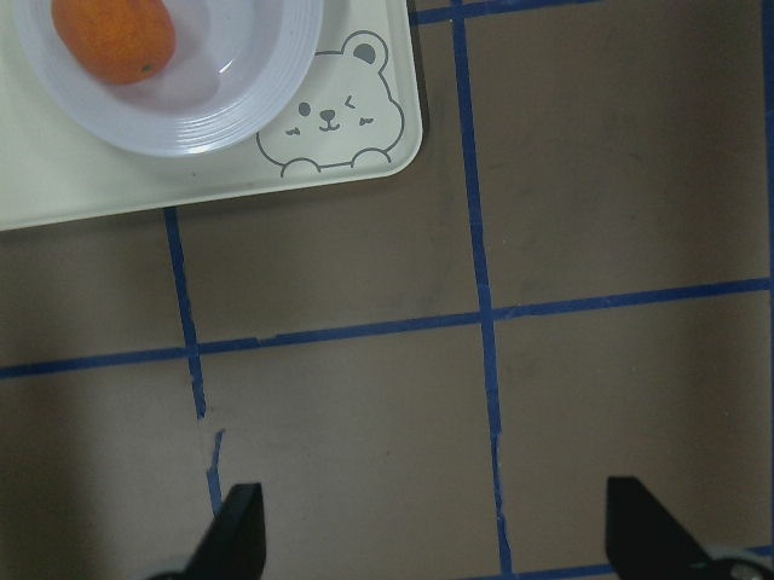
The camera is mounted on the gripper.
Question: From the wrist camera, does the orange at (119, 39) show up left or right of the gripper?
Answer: left

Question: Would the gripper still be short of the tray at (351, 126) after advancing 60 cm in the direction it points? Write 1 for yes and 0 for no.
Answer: 0

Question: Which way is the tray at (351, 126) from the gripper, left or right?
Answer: left

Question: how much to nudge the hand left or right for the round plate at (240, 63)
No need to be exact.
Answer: 13 cm to the left

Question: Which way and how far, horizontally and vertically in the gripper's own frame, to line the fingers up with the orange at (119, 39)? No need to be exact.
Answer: 20 cm to the left / 20 cm up

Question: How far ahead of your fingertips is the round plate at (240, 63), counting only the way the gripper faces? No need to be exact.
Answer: ~30 cm

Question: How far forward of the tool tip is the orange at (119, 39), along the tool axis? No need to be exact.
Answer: ~24 cm

